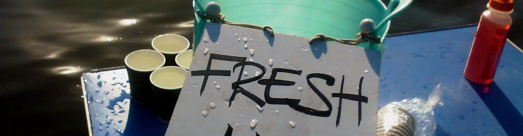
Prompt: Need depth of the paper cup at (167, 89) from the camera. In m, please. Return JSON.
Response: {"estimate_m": 0.779}

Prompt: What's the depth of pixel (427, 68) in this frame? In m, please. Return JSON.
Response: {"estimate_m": 1.021}

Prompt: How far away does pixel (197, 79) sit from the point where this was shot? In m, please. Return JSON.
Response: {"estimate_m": 0.614}

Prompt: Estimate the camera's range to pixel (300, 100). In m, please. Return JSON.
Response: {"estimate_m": 0.600}

